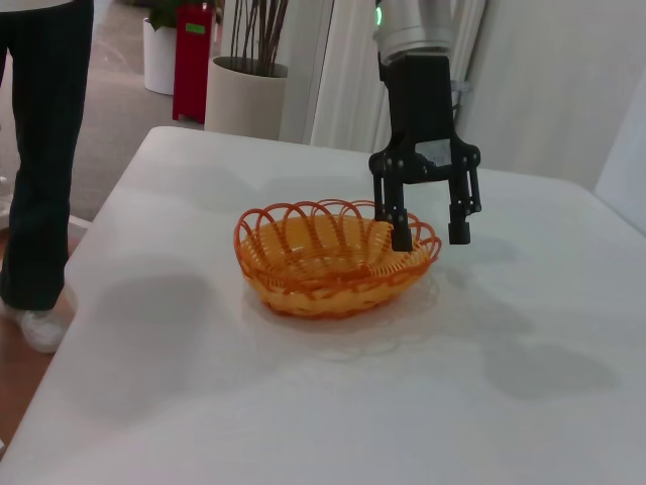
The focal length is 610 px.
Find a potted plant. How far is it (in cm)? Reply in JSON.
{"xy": [245, 91], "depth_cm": 212.5}
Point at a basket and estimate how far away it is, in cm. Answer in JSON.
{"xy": [317, 260], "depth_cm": 52.3}
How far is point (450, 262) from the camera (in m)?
0.574
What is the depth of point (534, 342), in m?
0.471
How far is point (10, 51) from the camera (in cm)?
121.0
